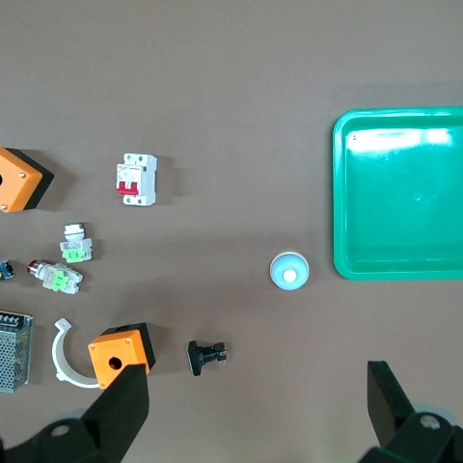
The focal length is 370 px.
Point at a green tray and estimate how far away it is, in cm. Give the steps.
Position in the image: (444, 188)
Endpoints: (443, 107), (446, 278)
Size in the image = sqrt((446 - 443)^2 + (278 - 107)^2) = 171 px
True size ≈ 26.4 cm
Distance from the camera = focal length * true size / size in the image = 370 * 26.4 / 171 = 57.1 cm
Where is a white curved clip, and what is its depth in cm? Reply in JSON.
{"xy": [66, 373], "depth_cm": 64.4}
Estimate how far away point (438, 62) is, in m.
0.568
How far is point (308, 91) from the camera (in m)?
0.580
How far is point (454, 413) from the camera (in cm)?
65.5
